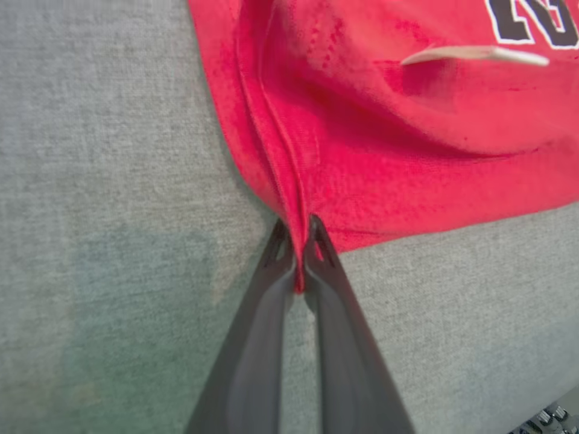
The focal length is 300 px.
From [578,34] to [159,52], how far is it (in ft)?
0.774

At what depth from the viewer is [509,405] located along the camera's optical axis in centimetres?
14.9

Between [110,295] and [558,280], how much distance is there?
8.13 inches

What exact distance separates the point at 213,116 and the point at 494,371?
0.171m

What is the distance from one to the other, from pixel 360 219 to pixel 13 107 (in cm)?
11.4

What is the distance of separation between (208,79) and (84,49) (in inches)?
1.44

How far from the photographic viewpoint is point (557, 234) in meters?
0.151

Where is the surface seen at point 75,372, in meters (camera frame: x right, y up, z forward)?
(-0.061, -0.045, 0.082)

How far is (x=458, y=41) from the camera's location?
0.132 metres

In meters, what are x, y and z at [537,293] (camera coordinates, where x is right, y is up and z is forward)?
(0.125, -0.039, 0.147)

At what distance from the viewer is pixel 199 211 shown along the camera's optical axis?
9.3 centimetres

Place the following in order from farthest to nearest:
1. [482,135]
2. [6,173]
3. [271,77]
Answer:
[482,135]
[271,77]
[6,173]

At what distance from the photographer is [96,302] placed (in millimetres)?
84

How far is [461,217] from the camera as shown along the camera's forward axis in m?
0.129

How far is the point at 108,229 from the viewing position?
85 mm

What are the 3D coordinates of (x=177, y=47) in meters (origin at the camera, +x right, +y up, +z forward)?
(-0.036, 0.055, 0.092)

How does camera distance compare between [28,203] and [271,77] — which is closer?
[28,203]

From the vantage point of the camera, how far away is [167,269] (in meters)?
0.090

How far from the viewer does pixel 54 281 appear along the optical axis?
80mm

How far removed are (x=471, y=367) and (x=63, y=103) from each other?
0.619 ft

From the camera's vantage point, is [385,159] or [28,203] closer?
[28,203]

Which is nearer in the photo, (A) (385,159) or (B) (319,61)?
(B) (319,61)

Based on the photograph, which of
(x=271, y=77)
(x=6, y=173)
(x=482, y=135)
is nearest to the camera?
(x=6, y=173)
